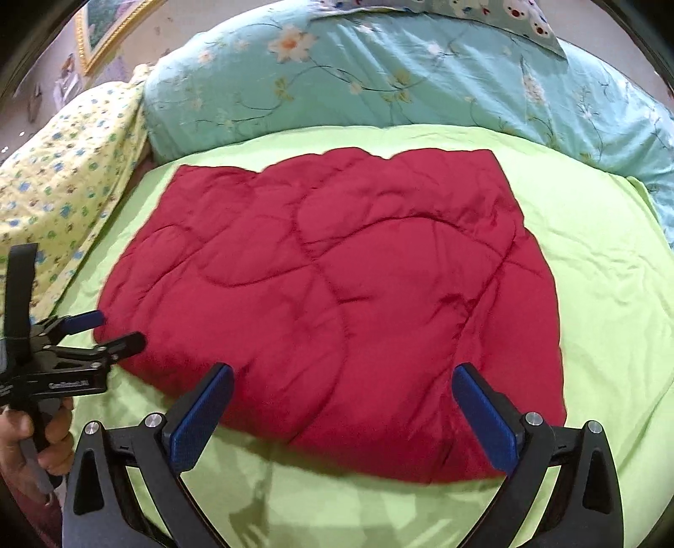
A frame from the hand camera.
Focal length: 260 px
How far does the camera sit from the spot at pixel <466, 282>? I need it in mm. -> 153 mm.
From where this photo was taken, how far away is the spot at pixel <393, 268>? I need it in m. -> 0.158 m.
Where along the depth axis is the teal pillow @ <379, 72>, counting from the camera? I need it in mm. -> 392 mm.
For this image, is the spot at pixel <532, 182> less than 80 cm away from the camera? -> Yes.
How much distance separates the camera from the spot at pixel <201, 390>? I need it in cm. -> 8.3 cm.
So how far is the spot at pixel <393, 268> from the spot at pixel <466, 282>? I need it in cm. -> 4.9 cm.
